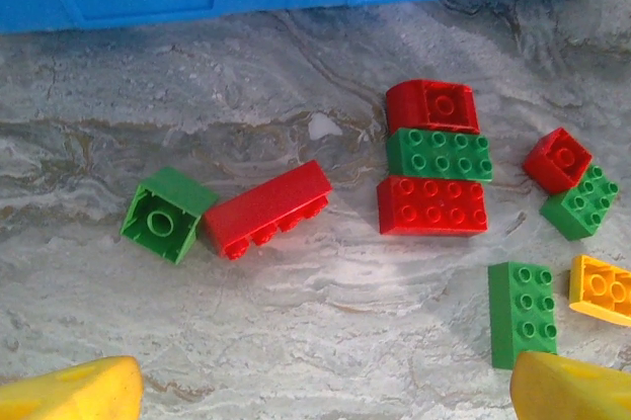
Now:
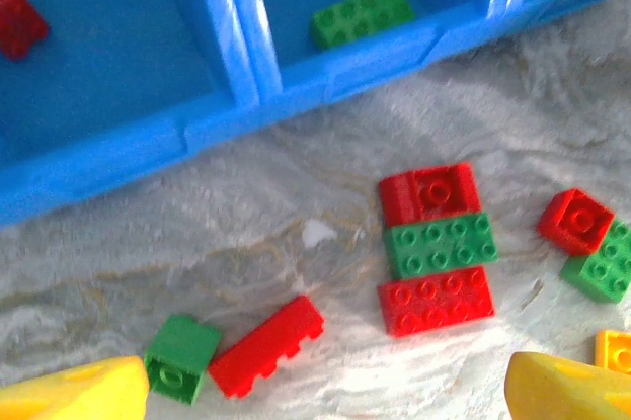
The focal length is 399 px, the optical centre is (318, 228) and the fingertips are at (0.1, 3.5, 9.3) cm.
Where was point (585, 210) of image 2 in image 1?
[568, 148]
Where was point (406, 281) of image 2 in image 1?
[409, 177]
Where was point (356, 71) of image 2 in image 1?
out of view
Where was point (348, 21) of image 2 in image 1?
out of view
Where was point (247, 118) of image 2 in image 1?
out of view
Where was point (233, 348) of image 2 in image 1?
[234, 199]
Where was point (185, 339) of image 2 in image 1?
[181, 188]
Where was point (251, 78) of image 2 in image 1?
out of view
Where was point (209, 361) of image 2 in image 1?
[205, 211]
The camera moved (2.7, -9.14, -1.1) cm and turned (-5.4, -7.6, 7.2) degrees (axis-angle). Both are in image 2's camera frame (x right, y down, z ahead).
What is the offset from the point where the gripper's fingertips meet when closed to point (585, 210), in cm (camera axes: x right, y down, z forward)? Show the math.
Match in image 1: (568, 148)
Lens distortion: small
Without the rotation = (568, 148) rotated by (5.4, 7.6, -7.2) degrees = (641, 59)
Parallax in y = 59 - 210 = -151 px
Pixels from centre = 59 - 228 = -169 px
Depth = (focal length * move down - pixels from centre * move ahead) / parallax = (399 * (-9.14) - (-169) * (-1.1)) / (-151) = (-3646.86 - 185.9) / (-151) = -3832.76 / (-151) = 25.4 cm
Right of the camera: about 17.2 cm
Down from the camera: about -1.2 cm
Offset = (right, down, depth) - fingertips = (17.2, -1.2, 25.4) - (0.1, 3.5, 9.3) = (17.1, -4.7, 16.1) cm
Between the fingers? no
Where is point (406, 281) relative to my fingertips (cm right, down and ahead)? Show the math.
Match in image 1: (409, 177)
Lens distortion: small
Without the rotation = (409, 177) rotated by (5.4, 7.6, -7.2) degrees = (459, 120)
Parallax in y = 120 - 281 = -161 px
Pixels from centre = 120 - 228 = -108 px
Depth = (focal length * move down - pixels from centre * move ahead) / parallax = (399 * (-9.14) - (-108) * (-1.1)) / (-161) = (-3646.86 - 118.8) / (-161) = -3765.66 / (-161) = 23.4 cm
Right of the camera = (x - centre x) * depth / focal length = (406 - 318) * 23.4 / 399 = 5.2 cm
Down from the camera = (y - centre y) * depth / focal length = (281 - 228) * 23.4 / 399 = 3.1 cm
Offset = (right, down, depth) - fingertips = (5.2, 3.1, 23.4) - (0.1, 3.5, 9.3) = (5.1, -0.4, 14.1) cm
Between the fingers? no
